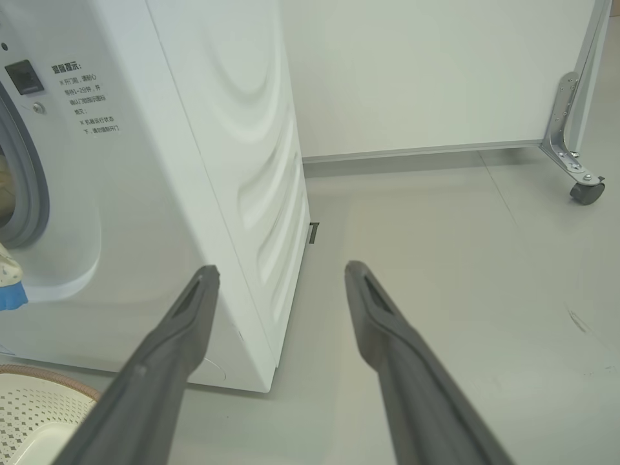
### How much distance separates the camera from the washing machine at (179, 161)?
Around 0.239 m.

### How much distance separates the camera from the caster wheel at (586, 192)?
Around 0.673 m.

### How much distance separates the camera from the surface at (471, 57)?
Around 0.683 m.

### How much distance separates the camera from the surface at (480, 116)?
Around 0.757 m.

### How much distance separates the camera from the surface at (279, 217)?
Around 0.495 m.

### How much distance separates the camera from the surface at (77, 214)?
Around 0.290 m.

